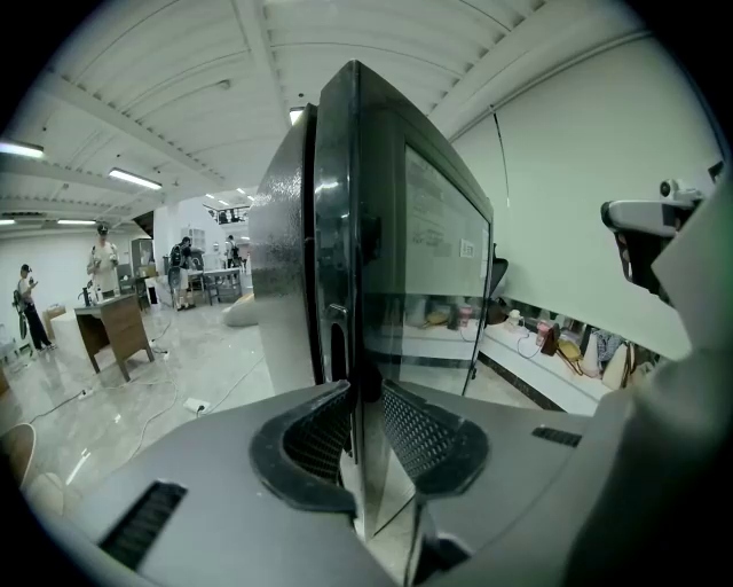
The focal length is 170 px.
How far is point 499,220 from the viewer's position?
4.419ft

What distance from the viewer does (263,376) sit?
1.22 m

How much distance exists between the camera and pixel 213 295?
2959 millimetres

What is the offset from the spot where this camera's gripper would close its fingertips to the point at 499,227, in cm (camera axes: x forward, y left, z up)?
(125.1, -124.4, 69.1)

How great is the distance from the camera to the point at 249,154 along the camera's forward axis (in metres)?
2.05

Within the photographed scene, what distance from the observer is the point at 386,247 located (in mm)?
101

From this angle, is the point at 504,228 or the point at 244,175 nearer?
the point at 504,228

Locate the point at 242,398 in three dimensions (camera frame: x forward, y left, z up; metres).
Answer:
(0.970, 0.902, -0.745)

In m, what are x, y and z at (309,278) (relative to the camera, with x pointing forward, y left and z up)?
(0.113, 0.039, 0.011)

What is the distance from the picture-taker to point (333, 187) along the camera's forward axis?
0.09 meters

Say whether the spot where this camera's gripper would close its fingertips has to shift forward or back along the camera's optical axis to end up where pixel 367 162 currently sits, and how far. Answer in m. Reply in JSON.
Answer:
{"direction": "back", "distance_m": 0.025}

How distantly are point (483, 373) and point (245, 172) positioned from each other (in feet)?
15.42

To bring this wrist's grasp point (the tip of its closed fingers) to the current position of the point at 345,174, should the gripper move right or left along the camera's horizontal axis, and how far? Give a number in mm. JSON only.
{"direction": "left", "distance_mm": 21}

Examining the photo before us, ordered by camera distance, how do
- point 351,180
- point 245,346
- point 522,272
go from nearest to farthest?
point 351,180 < point 522,272 < point 245,346

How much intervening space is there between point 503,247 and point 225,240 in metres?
5.21

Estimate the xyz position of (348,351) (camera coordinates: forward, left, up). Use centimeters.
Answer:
(10.2, 1.2, -3.5)

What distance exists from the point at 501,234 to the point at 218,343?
3.21 meters

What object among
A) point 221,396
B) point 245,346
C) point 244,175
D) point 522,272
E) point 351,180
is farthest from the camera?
point 244,175

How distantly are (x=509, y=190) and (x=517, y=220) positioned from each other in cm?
29.8

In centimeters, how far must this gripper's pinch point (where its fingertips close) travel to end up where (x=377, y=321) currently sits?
3.7

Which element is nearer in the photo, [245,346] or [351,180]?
[351,180]

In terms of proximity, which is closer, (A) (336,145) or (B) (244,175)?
(A) (336,145)

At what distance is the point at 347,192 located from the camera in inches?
3.41

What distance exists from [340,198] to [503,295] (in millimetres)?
1865

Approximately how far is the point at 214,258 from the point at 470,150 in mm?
5111

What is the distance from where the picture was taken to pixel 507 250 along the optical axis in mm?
1319

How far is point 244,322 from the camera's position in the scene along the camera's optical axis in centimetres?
204.8
